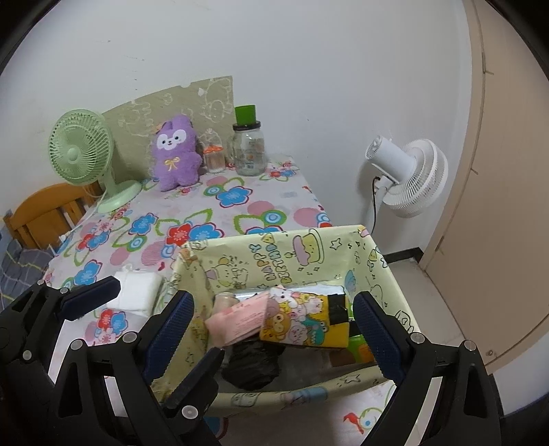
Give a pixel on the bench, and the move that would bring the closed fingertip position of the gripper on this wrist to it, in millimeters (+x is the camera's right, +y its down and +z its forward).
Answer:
[219, 202], offset (-117, -107, 321)

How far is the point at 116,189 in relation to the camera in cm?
53.3

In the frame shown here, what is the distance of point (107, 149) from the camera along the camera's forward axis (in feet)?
1.23

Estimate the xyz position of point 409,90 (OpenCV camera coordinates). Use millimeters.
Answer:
(506, -536, 520)

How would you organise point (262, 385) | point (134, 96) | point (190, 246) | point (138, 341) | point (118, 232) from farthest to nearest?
1. point (134, 96)
2. point (118, 232)
3. point (190, 246)
4. point (262, 385)
5. point (138, 341)

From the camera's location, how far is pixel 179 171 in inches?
19.85

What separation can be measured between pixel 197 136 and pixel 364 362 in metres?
0.68

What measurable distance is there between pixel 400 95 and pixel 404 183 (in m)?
0.35

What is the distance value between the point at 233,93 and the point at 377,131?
1.684 feet

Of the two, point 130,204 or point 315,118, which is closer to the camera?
point 130,204

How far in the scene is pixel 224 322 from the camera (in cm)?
19.5

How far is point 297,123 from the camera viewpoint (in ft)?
1.97

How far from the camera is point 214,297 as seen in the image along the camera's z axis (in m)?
0.25

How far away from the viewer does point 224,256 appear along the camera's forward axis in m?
0.21

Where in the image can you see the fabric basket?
(274, 252)

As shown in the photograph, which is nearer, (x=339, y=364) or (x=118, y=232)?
(x=339, y=364)

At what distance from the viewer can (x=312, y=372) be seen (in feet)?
0.55

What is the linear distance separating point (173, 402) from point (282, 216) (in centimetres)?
35.8

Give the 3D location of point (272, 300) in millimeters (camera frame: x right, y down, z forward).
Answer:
(0, 58, 182)

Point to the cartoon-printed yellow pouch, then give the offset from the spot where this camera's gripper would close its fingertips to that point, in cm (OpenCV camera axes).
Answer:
[304, 320], offset (2.5, 3.5, 3.7)
